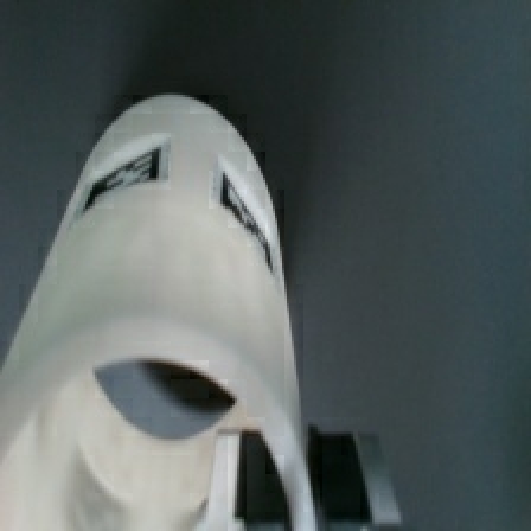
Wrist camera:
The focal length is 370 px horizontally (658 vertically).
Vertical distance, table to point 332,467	3 inches
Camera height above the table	6 inches
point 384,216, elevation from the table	0 inches
